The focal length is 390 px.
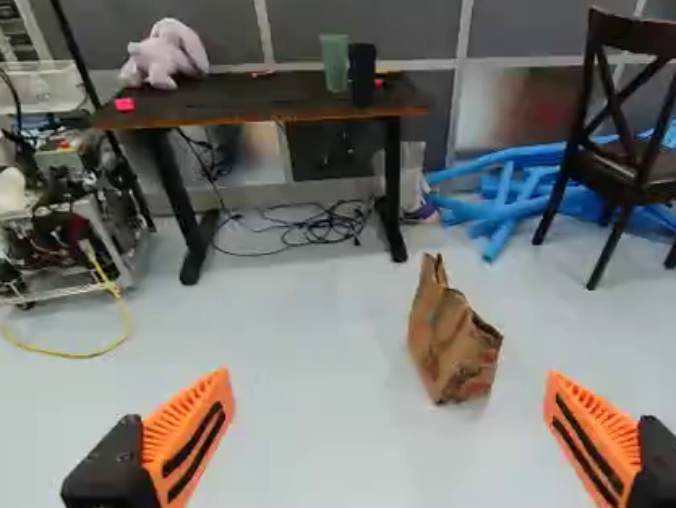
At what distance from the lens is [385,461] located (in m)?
0.968

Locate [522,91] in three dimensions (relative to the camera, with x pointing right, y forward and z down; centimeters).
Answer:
(94.8, 197.6, -82.5)

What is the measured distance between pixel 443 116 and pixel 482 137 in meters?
0.256

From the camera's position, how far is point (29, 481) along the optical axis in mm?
1022

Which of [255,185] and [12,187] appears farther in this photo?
[255,185]

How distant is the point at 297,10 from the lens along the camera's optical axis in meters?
1.793

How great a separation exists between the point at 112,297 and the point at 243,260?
20.17 inches

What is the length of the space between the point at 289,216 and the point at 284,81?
2.188 feet

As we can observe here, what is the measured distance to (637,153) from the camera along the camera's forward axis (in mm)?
1236

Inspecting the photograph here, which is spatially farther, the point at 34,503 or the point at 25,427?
the point at 25,427

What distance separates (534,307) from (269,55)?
61.63 inches

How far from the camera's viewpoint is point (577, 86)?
6.451 ft

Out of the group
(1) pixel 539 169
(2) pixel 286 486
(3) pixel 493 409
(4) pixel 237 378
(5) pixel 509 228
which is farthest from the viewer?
(1) pixel 539 169

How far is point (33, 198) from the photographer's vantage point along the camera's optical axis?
139.4 cm

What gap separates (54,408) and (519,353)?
1.455 metres

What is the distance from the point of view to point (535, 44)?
1865mm

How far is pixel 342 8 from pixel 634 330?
1756 mm

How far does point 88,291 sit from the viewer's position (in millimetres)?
1558

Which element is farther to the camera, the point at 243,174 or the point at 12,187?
the point at 243,174

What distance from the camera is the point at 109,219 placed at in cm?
155.2

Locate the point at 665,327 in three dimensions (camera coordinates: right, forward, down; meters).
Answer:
(1.200, 1.254, 0.262)

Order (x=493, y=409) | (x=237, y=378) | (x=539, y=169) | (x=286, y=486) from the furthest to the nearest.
(x=539, y=169)
(x=237, y=378)
(x=493, y=409)
(x=286, y=486)

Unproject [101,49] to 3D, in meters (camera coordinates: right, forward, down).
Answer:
(-0.956, 1.821, -0.825)
